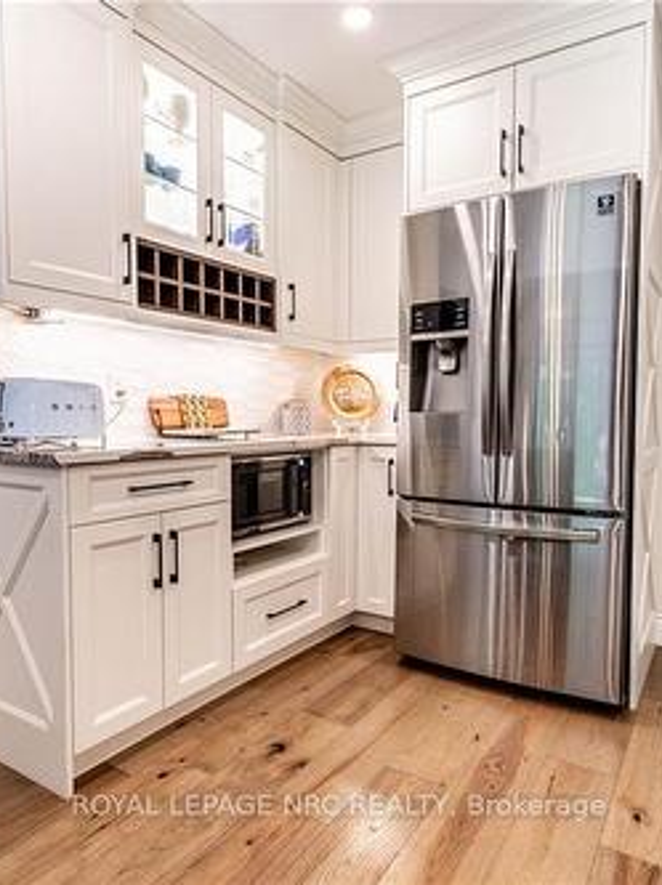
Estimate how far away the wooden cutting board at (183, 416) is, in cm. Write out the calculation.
Endpoints: (148, 415), (229, 414)
True span: about 36.6 cm
Span in pixels = sqrt((229 - 148)^2 + (415 - 414)^2) = 81 px
Focal length: about 610 px
Distance from the camera = focal length * true span / span in pixels = 610 * 36.6 / 81 = 275.6 cm
